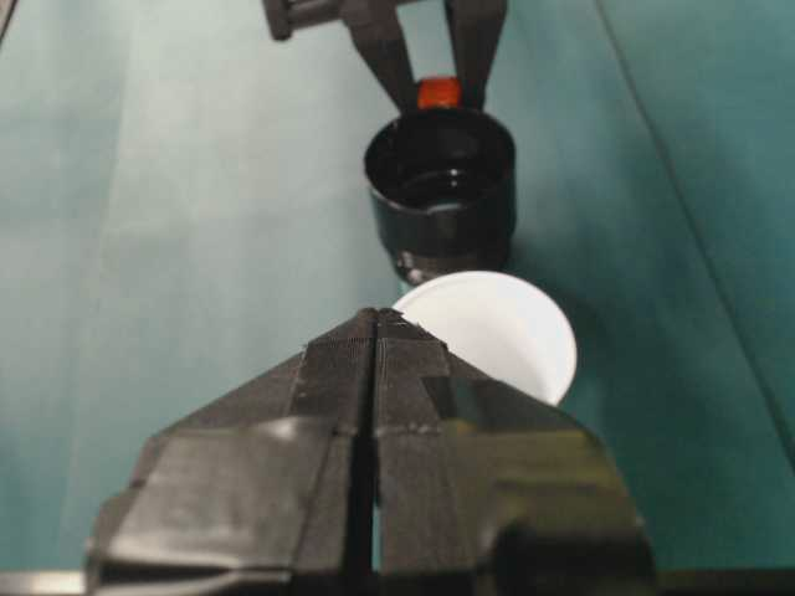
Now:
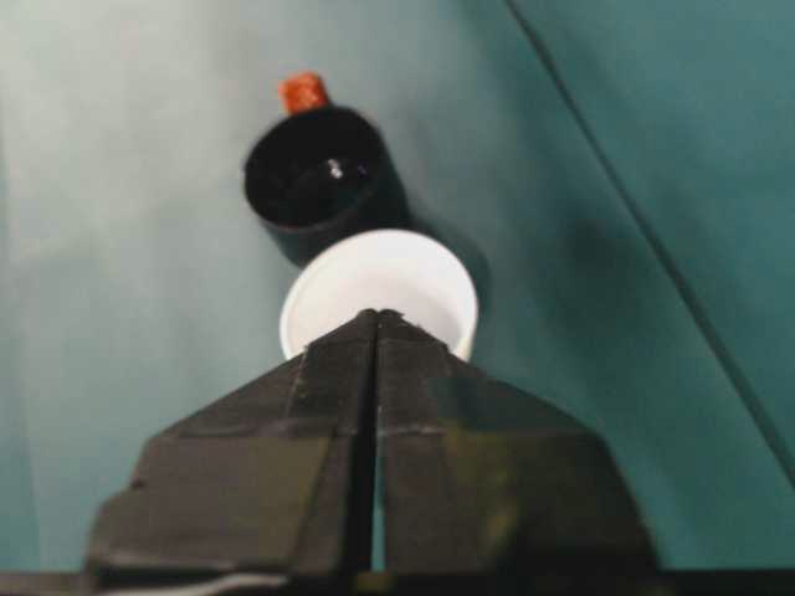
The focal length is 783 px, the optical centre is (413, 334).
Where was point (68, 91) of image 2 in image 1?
[196, 90]
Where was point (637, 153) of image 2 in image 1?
[743, 265]
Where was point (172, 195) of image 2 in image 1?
[274, 205]
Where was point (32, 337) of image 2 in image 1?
[105, 306]
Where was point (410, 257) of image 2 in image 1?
[512, 307]
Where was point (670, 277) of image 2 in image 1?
[758, 390]
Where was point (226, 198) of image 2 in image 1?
[327, 219]
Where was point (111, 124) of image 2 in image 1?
[229, 128]
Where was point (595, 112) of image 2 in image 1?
[707, 218]
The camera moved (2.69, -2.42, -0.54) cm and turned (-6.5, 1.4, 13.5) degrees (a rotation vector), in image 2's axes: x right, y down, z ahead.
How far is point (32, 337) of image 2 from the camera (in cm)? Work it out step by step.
In image 1: (105, 306)
Lens distortion: small
Corrected for the turn = (105, 306) rotated by (6.5, -1.4, -13.5) degrees = (73, 293)
Parallax in y = 293 - 337 = -44 px
Pixels from centre = 293 - 334 = -41 px
Depth = (focal length · move down - pixels from centre · move ahead) / parallax = (783 · (-2.42) - (-41) · (-0.54)) / (-44) = (-1894.86 - 22.14) / (-44) = -1917 / (-44) = 43.6 cm
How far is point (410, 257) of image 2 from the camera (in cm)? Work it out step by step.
In image 1: (512, 307)
Lens distortion: small
Corrected for the turn = (512, 307) rotated by (6.5, -1.4, -13.5) degrees = (474, 198)
Parallax in x = 474 - 410 = 64 px
Pixels from centre = 474 - 413 = 61 px
Depth = (focal length · move right - pixels from centre · move ahead) / parallax = (783 · 2.69 - 61 · (-0.54)) / 64 = (2106.27 - (-32.94)) / 64 = 2139.21 / 64 = 33.4 cm
